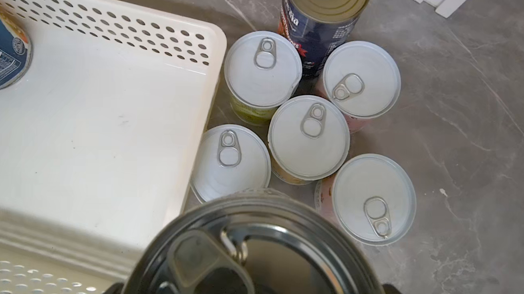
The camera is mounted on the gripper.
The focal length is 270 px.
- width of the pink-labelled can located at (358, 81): 7.4cm
